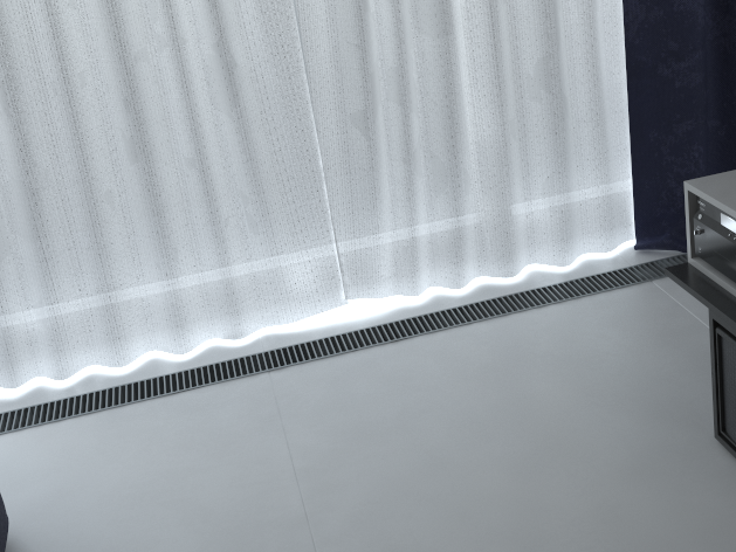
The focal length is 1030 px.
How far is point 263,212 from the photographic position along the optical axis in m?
2.76

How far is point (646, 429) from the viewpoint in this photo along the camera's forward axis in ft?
7.40

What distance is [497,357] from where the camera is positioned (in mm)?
2624

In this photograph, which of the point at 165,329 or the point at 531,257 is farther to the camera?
the point at 531,257

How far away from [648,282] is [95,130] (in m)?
1.54

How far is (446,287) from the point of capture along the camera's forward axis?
9.81 feet

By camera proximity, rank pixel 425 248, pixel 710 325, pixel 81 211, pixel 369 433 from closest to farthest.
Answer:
1. pixel 710 325
2. pixel 369 433
3. pixel 81 211
4. pixel 425 248

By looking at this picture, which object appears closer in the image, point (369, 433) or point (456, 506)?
point (456, 506)

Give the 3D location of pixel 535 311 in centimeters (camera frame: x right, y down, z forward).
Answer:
(45, 9, 281)

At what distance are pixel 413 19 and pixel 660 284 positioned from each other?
0.99 m

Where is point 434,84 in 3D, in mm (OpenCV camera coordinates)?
(181, -517, 2758)

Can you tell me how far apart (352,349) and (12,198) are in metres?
0.96

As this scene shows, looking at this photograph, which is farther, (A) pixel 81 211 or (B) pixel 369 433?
(A) pixel 81 211

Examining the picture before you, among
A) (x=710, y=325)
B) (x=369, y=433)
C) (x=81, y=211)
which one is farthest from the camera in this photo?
(x=81, y=211)

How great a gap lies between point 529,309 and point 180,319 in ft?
3.09

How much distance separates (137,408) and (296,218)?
64cm

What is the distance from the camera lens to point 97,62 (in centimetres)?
258

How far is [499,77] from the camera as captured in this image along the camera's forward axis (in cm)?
277

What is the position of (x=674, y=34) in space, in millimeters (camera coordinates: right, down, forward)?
(853, -670, 2812)

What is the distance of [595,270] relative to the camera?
9.80 ft

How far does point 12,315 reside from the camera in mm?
2747

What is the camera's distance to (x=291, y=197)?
9.18ft

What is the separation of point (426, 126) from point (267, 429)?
931 millimetres
